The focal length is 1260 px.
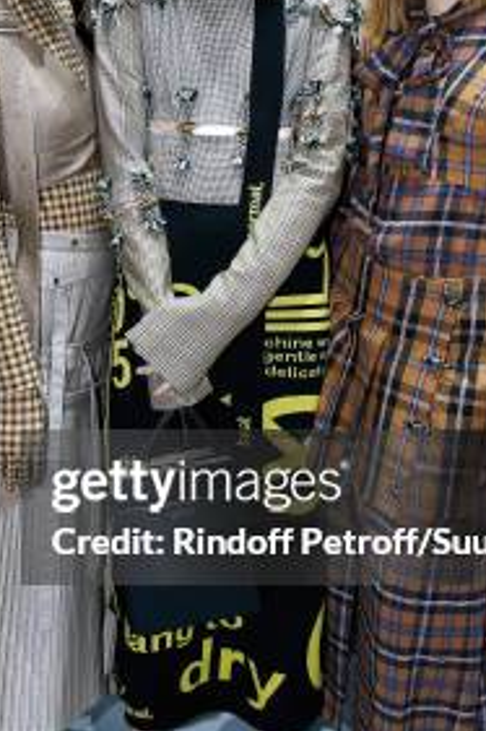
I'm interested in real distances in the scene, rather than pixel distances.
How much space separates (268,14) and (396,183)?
339mm

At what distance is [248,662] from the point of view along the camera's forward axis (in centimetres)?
228

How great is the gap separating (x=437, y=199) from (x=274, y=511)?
60cm

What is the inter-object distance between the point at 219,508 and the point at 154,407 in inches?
9.0

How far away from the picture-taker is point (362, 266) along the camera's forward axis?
2122 millimetres

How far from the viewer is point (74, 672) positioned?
220cm

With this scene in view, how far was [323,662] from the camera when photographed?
239 centimetres

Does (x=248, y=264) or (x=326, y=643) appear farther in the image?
(x=326, y=643)

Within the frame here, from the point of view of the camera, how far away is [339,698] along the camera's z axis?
2.40 m

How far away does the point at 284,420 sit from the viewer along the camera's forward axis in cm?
213

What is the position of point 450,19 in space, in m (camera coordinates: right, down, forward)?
(0.33, -0.54, 1.97)

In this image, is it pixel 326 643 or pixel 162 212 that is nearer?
pixel 162 212

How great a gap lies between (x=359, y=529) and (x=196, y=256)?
58 centimetres

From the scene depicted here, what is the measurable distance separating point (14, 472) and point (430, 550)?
27.7 inches

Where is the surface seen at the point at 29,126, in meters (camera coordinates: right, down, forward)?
(-0.33, -0.37, 1.92)

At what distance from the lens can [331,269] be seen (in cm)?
218

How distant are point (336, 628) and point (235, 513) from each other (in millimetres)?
323

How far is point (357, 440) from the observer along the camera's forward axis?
7.09ft

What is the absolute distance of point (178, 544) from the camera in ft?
7.19

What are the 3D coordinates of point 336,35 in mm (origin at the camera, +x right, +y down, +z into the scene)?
(151, -530, 2007)
